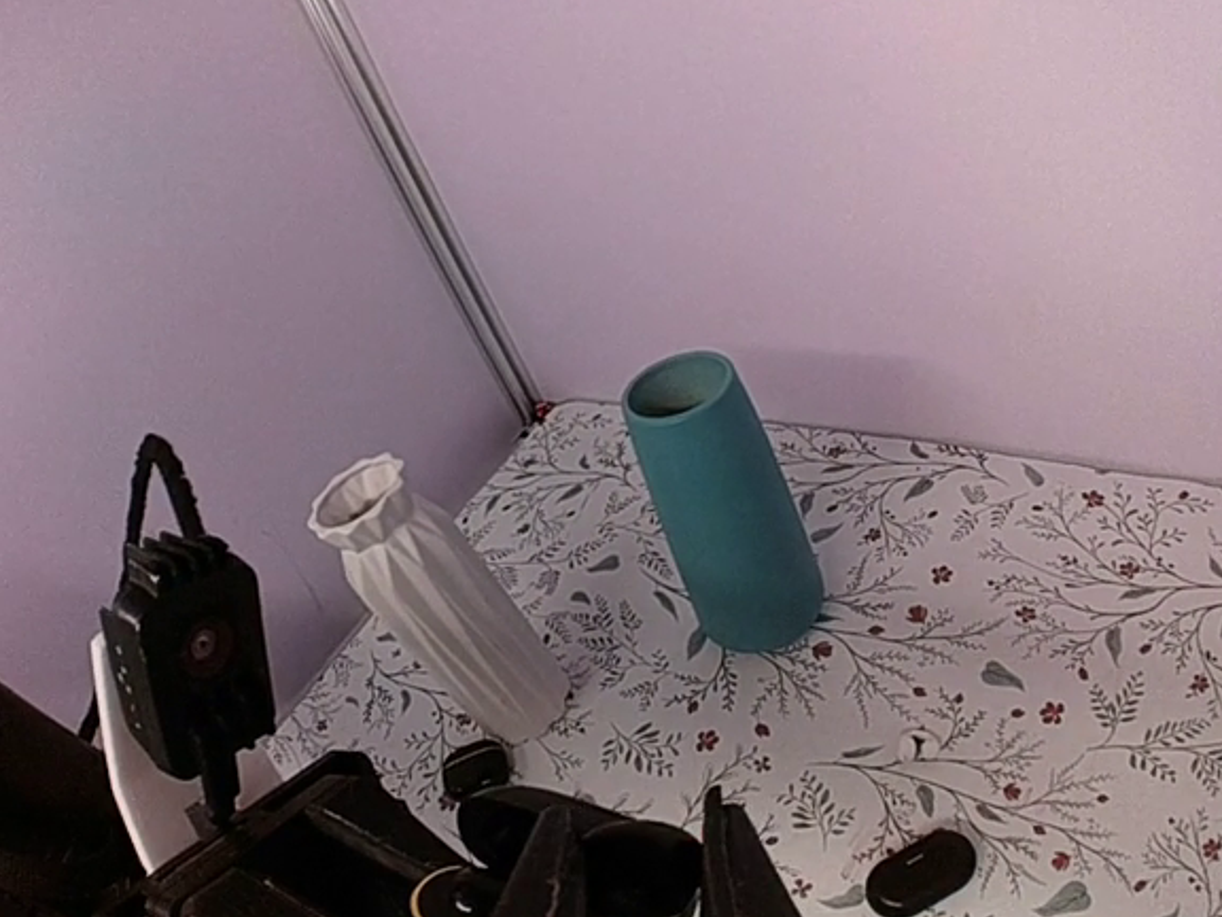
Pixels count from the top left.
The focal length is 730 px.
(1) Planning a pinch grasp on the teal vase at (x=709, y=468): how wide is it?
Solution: 8.2 cm.
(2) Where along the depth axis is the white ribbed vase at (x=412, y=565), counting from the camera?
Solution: 41.4 cm.
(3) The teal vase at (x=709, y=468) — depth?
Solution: 41.6 cm.
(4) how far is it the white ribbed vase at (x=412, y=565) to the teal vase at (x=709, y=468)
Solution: 18.4 cm.
